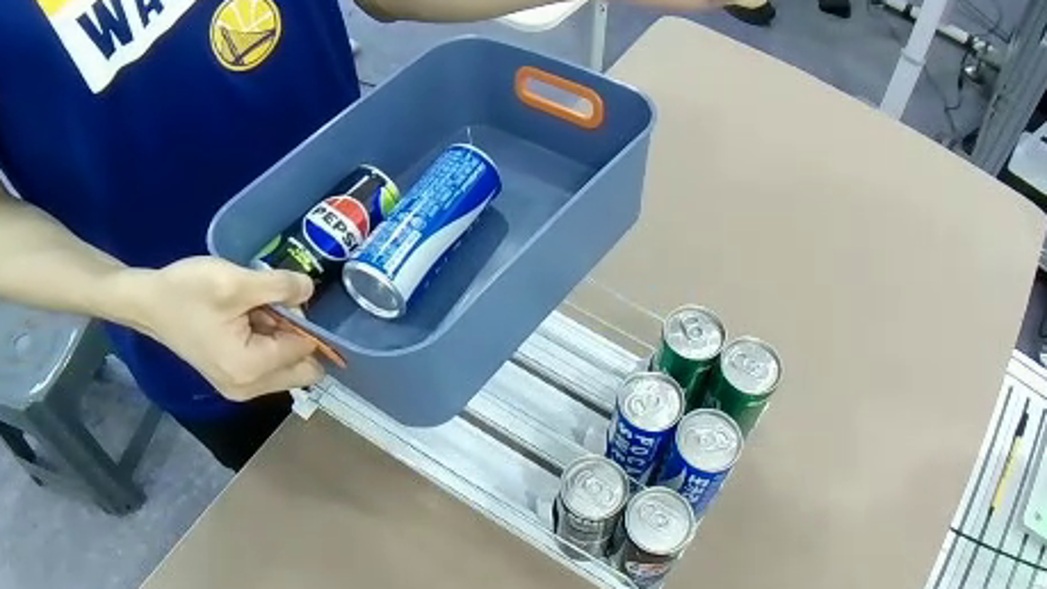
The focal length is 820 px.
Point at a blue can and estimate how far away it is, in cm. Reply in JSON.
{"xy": [420, 224], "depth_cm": 53.0}
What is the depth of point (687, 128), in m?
0.930
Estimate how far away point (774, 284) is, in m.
0.825
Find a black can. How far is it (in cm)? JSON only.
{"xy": [334, 224], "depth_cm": 53.9}
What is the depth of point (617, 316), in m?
0.813
